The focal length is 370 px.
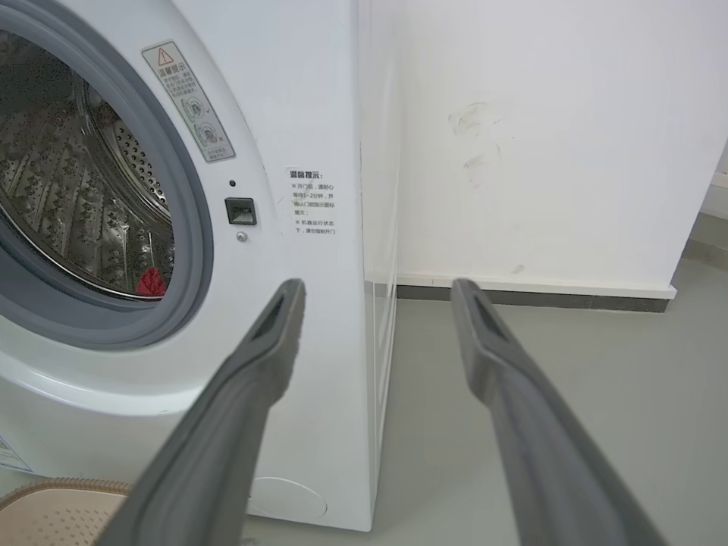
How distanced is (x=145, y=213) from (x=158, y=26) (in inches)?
23.43

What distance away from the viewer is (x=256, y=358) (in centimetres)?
8.2

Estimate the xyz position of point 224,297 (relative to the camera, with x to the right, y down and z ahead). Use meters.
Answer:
(-0.130, 0.023, 0.349)

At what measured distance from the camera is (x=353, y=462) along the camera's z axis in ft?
1.387

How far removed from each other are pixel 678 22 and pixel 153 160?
88.4 centimetres

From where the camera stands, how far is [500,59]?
2.329 ft

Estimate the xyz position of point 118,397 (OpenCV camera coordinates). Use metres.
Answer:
(-0.292, 0.149, 0.445)

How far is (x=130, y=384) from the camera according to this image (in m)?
0.439

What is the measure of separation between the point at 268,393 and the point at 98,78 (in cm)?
29.1

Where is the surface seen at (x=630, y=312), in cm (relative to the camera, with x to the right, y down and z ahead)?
(67.6, 9.9, 91.9)

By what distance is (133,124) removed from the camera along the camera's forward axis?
0.272m

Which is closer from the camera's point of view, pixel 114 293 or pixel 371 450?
pixel 371 450

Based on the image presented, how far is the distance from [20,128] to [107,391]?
17.64 inches

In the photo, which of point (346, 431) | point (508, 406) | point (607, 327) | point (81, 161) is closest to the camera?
point (508, 406)

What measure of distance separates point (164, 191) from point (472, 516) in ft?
1.908

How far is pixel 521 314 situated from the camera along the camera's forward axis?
938 millimetres

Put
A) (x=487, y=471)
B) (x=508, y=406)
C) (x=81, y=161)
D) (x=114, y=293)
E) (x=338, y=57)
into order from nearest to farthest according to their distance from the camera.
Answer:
(x=508, y=406) < (x=338, y=57) < (x=114, y=293) < (x=487, y=471) < (x=81, y=161)

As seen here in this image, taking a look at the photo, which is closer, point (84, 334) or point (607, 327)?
point (84, 334)

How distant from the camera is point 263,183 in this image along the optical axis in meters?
0.282

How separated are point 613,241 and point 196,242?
893 millimetres

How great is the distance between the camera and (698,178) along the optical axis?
2.456 ft

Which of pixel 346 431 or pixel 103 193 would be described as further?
pixel 103 193

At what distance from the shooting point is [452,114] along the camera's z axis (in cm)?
77.6
